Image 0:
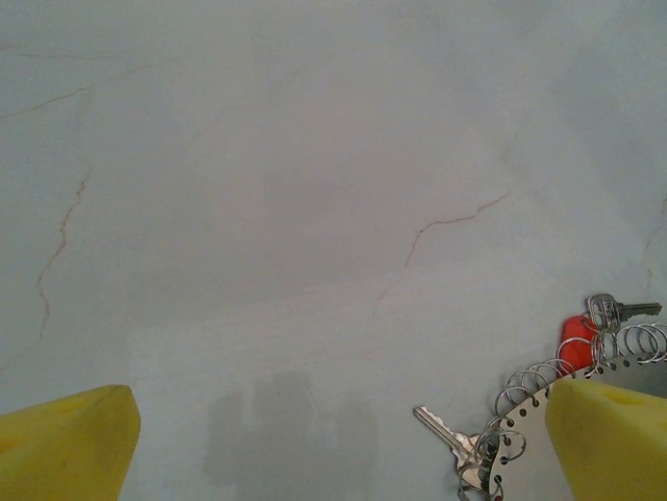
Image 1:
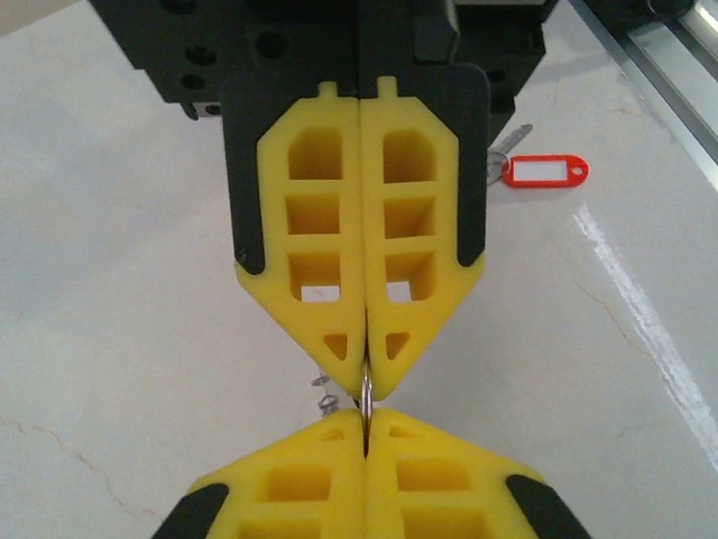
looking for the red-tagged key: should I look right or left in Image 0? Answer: right
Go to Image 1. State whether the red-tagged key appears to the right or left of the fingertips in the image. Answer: right
